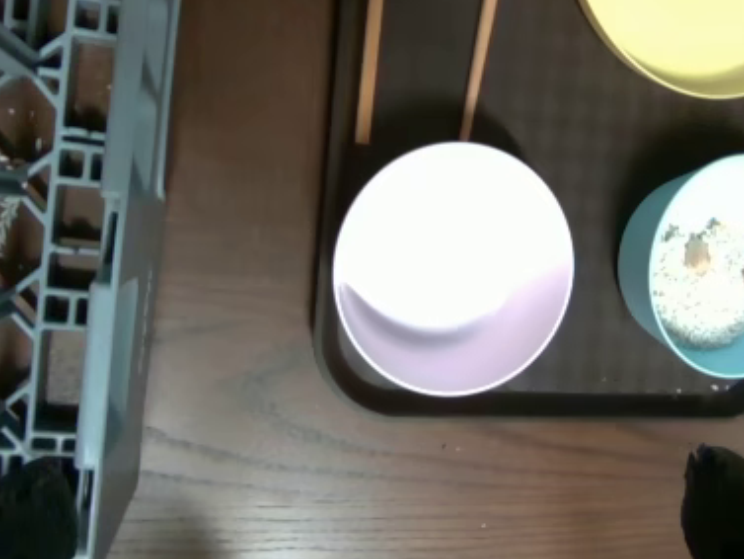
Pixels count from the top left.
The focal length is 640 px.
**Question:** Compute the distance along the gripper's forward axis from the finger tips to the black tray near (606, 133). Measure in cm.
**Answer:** Around 29 cm to go.

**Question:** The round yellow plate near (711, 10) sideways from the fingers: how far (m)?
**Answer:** Just about 0.20 m right.

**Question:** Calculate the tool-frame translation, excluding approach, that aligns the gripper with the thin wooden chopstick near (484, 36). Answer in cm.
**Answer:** It's 6 cm right and 3 cm up in the gripper's frame.

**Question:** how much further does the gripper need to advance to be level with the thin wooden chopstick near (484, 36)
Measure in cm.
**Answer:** Estimated 29 cm.

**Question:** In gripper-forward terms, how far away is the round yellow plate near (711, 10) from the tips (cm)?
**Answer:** Approx. 33 cm.

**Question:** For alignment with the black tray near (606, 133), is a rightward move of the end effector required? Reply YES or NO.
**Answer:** YES

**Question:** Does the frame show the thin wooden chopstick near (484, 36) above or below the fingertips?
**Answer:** In the frame, the thin wooden chopstick near (484, 36) is above the fingertips.

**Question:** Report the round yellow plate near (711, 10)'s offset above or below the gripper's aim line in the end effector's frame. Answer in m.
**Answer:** For the arm to point straight at the round yellow plate near (711, 10), its up/down shift in gripper coordinates is 0.04 m up.

